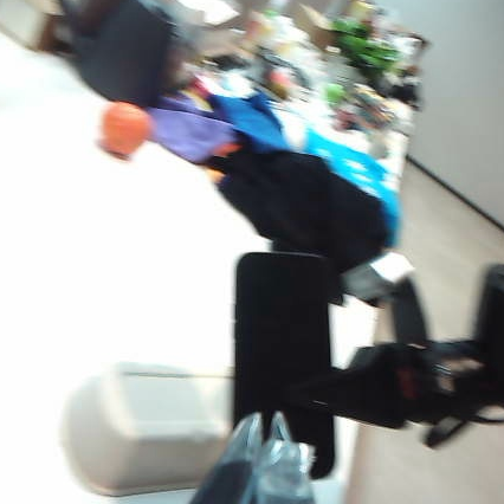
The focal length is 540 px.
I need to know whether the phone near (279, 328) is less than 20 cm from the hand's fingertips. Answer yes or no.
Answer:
No.
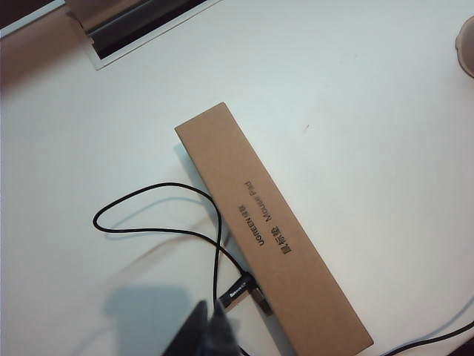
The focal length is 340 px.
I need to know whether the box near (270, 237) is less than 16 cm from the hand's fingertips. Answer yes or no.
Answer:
No.
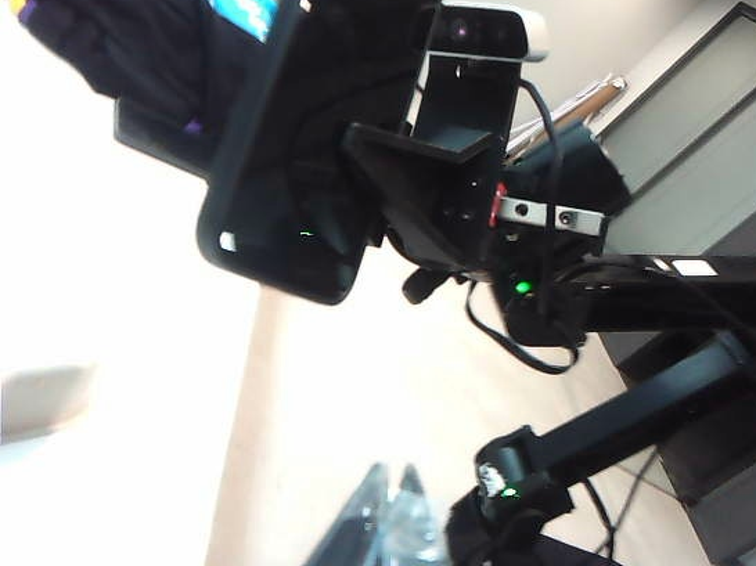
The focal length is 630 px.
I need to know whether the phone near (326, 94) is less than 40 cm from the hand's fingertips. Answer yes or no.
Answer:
Yes.
